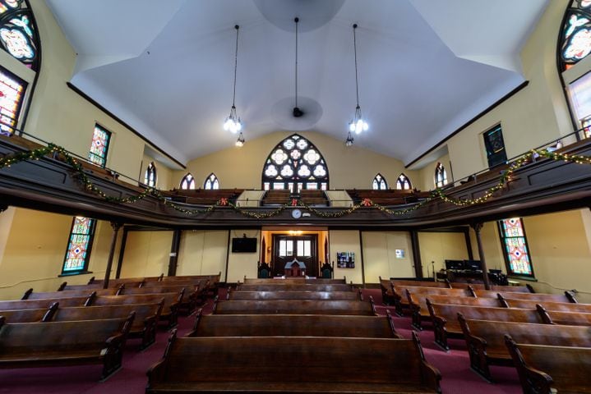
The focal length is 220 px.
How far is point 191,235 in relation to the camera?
31.2 feet

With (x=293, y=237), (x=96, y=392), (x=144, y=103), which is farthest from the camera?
(x=293, y=237)

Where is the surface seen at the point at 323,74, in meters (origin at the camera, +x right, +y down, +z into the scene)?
(1.15, -5.07, 9.02)

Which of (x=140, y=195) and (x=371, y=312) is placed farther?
(x=140, y=195)

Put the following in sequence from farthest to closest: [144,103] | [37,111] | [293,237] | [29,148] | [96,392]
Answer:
[293,237] > [144,103] > [37,111] > [29,148] > [96,392]

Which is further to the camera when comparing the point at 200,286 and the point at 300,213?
the point at 300,213

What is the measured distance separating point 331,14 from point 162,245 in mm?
10561

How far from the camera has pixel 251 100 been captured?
9.77 meters

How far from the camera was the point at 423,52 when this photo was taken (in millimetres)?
6684

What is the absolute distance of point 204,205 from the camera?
8250mm

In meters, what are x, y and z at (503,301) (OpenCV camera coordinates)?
(3.66, 1.84, 3.85)

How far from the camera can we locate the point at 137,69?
6.73 m

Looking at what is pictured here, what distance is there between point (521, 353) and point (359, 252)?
290 inches

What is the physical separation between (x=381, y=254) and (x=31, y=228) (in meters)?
11.5

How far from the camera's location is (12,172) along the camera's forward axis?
3496mm

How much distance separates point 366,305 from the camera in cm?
330

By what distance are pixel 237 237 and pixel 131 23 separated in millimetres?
7628

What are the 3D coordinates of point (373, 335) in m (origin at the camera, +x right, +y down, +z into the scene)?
(0.88, 1.57, 2.47)

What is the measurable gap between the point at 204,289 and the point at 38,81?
698cm

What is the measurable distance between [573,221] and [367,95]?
713 centimetres

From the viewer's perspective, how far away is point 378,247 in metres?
9.52

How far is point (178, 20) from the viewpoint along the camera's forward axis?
6062 mm

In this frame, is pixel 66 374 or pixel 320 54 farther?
pixel 320 54
